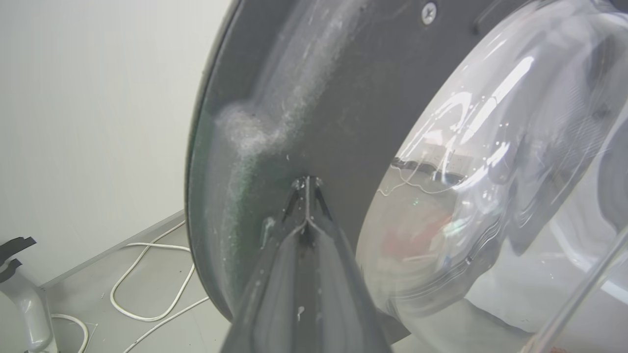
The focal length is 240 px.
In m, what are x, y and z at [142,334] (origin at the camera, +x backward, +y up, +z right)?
(-0.550, -0.399, -0.407)

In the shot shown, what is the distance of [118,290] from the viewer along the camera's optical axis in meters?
0.643

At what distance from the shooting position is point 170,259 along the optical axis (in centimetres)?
72.8

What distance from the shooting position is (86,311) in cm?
58.9

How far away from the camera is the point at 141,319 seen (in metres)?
0.578

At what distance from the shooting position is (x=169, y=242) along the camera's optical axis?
0.771 meters

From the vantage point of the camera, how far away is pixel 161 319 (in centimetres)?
58.3

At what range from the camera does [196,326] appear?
568 millimetres

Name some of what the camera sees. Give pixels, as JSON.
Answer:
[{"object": "washing machine door", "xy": [343, 98]}]

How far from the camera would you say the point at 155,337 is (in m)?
0.547
